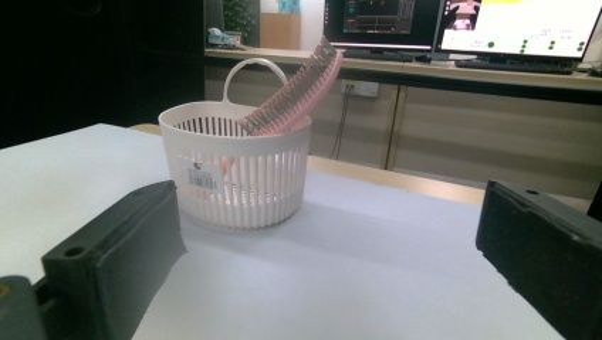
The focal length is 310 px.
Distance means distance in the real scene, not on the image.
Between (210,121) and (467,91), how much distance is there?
1014mm

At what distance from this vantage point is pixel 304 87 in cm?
27.5

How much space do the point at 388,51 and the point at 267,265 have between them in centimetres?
165.1

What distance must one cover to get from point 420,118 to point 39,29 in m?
1.61

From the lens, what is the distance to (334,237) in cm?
30.1

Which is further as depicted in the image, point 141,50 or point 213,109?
point 141,50

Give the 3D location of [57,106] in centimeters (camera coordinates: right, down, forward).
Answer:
(-104.7, -26.9, 131.9)

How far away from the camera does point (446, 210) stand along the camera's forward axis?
35.1 cm

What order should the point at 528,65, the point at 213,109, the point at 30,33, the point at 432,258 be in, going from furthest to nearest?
1. the point at 528,65
2. the point at 30,33
3. the point at 213,109
4. the point at 432,258

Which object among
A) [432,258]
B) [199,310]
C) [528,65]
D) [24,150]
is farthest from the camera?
[528,65]

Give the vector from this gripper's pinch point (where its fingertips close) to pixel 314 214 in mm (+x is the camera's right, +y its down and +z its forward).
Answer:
(6, 43, 225)

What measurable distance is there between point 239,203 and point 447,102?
4.169 feet

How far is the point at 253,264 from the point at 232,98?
1.58m

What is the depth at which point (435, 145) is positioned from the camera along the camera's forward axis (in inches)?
55.11

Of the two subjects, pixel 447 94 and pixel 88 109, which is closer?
pixel 447 94

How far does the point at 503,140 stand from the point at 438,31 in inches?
25.05

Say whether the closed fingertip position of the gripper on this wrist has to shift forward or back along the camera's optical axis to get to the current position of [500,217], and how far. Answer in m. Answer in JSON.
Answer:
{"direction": "back", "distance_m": 0.030}

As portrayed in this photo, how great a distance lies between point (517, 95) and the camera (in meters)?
1.05

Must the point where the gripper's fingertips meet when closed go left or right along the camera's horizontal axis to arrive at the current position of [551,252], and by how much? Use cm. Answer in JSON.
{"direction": "right", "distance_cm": 4.6}

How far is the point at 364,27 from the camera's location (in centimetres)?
166.9

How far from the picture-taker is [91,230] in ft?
0.20

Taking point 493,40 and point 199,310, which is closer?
point 199,310

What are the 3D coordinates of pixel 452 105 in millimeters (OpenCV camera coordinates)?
(645, -271, 1307)

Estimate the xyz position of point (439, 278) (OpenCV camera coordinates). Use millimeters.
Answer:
(115, 91, 254)

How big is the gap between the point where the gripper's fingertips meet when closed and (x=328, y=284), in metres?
0.16

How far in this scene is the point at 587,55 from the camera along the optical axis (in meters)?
1.36

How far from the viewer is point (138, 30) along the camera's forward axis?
1.37 m
